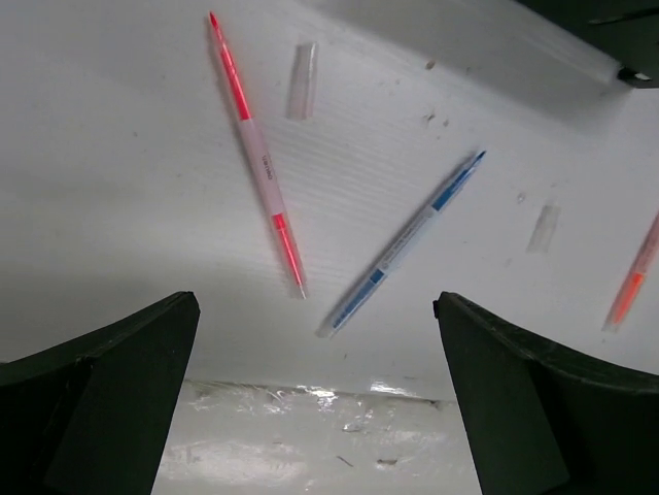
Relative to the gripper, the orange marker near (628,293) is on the right.
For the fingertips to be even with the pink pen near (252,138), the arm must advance 8.7 cm.
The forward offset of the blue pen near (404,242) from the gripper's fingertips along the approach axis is 7.9 cm.
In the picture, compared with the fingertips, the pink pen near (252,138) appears higher.
